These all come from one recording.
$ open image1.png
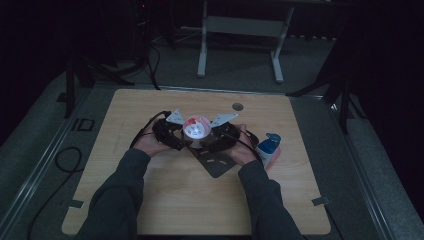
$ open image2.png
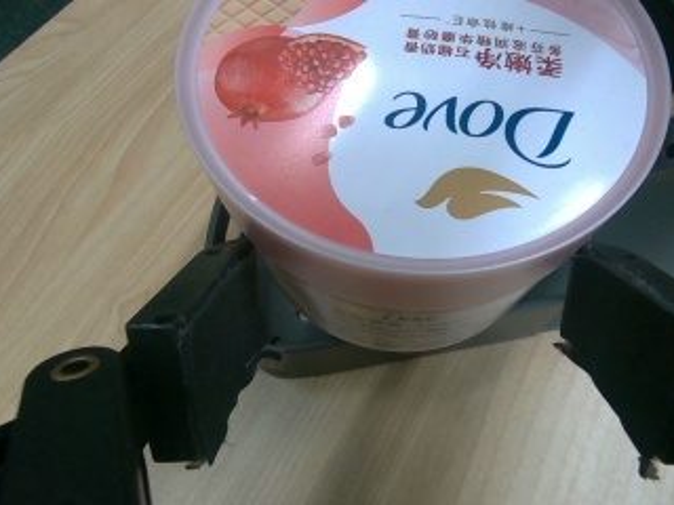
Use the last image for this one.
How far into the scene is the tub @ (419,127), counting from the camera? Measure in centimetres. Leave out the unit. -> 7.0
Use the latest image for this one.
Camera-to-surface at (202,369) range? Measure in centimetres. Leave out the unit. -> 7.2
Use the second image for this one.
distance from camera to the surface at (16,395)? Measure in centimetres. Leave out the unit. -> 20.2
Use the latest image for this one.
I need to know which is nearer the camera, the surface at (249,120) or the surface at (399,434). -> surface at (249,120)
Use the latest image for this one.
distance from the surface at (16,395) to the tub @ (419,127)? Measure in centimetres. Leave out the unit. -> 21.4
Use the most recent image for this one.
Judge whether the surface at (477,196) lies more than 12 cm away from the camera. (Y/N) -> N.
